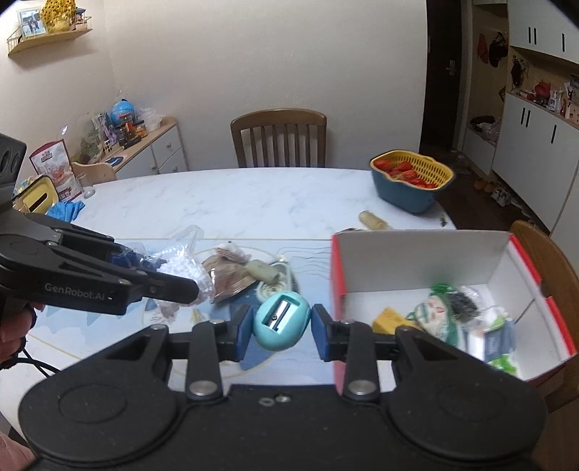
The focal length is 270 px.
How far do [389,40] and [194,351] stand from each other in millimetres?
1414

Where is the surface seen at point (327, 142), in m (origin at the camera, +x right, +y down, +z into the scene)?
(0.222, -0.542, 1.316)

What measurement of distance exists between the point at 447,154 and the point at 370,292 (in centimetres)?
292.6

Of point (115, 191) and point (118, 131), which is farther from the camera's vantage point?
point (118, 131)

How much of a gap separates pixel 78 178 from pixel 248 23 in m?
0.998

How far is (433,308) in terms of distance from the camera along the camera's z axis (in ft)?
0.973

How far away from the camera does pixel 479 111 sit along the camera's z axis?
2124mm

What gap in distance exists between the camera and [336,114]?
1210mm

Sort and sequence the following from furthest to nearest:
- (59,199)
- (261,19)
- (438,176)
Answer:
(261,19), (59,199), (438,176)

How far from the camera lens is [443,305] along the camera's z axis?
29.8 cm

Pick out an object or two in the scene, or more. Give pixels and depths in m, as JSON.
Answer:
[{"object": "red box", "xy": [427, 275], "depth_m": 0.357}, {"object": "table", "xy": [235, 196], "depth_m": 0.622}, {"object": "open red-and-white cardboard box", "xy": [416, 261], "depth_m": 0.341}, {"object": "teal egg-shaped pencil sharpener", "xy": [280, 321], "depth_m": 0.136}]

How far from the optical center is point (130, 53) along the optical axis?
984 millimetres

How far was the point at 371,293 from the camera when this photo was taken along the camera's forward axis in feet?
1.244

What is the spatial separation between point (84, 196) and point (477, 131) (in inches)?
129.93

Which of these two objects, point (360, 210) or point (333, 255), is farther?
point (360, 210)

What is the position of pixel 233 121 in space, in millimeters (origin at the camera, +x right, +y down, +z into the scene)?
(-244, -598, 1164)

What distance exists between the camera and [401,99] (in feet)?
3.647

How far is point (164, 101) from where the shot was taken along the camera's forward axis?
1.193 metres
